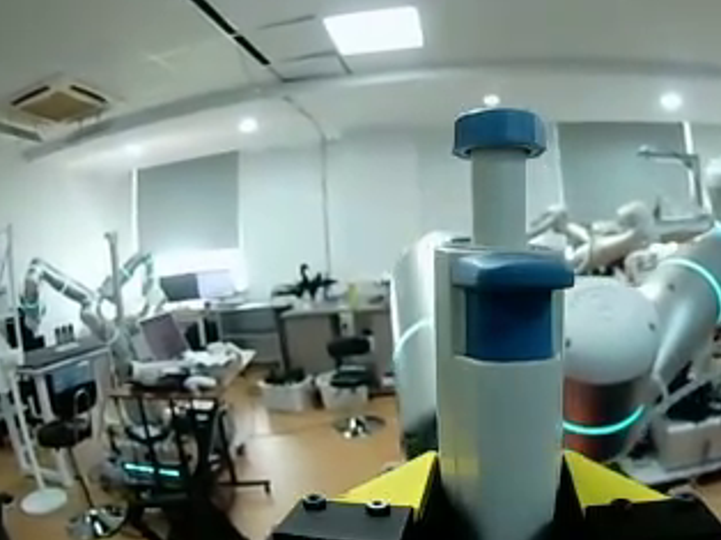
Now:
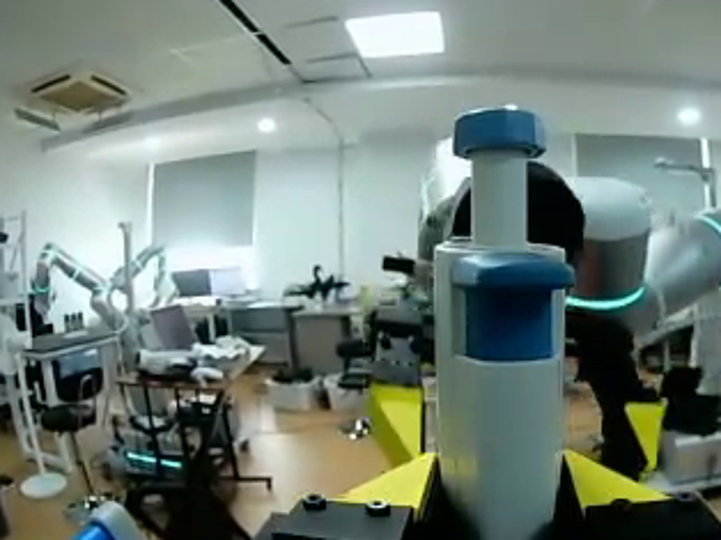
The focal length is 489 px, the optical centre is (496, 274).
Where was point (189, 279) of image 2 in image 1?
[177, 283]
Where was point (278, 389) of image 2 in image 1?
[271, 390]
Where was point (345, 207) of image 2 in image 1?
[330, 205]
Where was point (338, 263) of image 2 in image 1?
[325, 260]
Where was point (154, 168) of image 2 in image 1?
[137, 174]
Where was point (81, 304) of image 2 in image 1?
[71, 316]
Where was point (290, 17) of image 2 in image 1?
[267, 17]
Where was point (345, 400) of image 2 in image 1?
[338, 399]
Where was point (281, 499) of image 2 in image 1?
[279, 502]
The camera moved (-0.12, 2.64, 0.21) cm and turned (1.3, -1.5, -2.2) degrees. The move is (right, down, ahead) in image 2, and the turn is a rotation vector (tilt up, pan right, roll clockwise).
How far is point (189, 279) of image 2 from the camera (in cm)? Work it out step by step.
Match in image 1: (177, 283)
Lens distortion: too large to triangulate
Estimated depth ≈ 493.8 cm
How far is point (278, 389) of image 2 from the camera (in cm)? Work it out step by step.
Match in image 1: (271, 390)
Lens distortion: too large to triangulate
Estimated depth ≈ 349.0 cm
